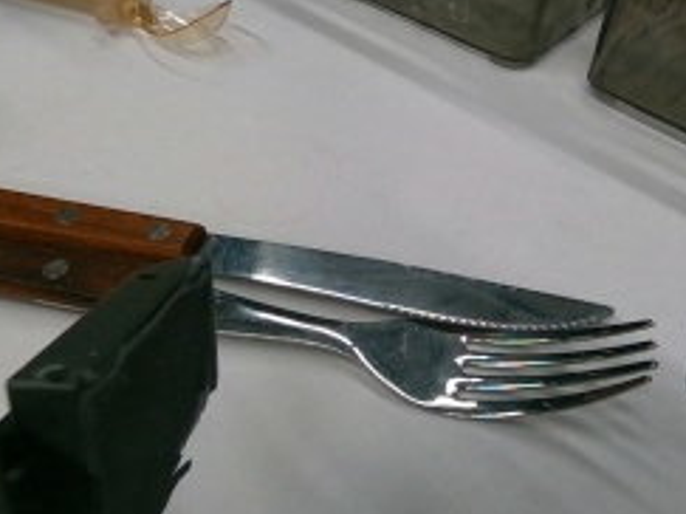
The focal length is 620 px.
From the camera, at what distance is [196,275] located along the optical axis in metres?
0.091

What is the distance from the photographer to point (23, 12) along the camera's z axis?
26.5 cm

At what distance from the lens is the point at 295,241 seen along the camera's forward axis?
171 mm

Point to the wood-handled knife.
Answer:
[221, 255]

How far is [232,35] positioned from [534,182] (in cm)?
13.6

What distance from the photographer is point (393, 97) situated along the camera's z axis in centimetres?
21.2

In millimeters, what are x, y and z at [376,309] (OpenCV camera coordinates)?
(9, 13, 151)

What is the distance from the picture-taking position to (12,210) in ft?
0.561

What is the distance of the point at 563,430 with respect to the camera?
0.130m

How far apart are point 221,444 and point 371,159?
0.097m

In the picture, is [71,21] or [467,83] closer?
[467,83]

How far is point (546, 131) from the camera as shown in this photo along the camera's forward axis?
0.641 feet

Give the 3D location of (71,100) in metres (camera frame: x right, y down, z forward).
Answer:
(-0.094, -0.055, 0.221)

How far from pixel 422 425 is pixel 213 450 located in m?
0.045

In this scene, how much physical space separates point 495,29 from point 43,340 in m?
0.174

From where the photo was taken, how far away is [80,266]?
0.517 feet

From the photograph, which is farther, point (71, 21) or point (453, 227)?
point (71, 21)

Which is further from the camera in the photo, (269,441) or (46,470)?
(269,441)
